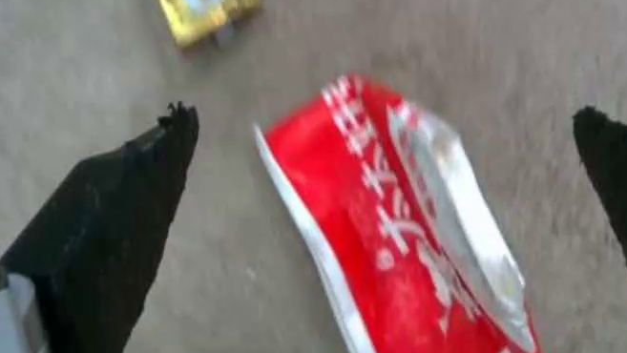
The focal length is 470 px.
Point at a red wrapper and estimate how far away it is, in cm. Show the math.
Pixel: (407, 239)
Endpoints: (329, 298), (496, 223)
Span in pixels = √((496 − 329)² + (298 − 223)²) = 183 px
Physical span ≈ 8.4 cm
Depth = focal length × physical span ÷ span in pixels = 470 × 8.4 ÷ 183 = 21.6 cm
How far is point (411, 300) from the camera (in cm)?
22.8
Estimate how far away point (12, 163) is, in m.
0.252
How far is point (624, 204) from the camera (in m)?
0.106
